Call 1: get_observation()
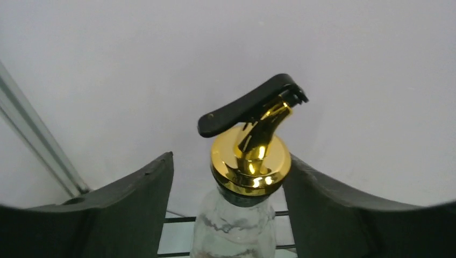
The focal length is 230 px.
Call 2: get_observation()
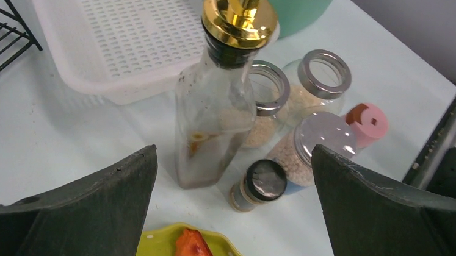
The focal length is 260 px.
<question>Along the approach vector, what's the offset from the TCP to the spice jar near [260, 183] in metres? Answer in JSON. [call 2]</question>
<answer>{"result_m": 0.032}</answer>
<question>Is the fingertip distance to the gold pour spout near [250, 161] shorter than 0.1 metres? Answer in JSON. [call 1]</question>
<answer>{"result": true}</answer>
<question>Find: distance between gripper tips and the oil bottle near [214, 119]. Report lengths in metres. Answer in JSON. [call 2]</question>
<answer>{"result_m": 0.031}</answer>
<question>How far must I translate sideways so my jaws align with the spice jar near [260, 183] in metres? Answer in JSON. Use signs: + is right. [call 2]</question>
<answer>{"right_m": 0.024}</answer>
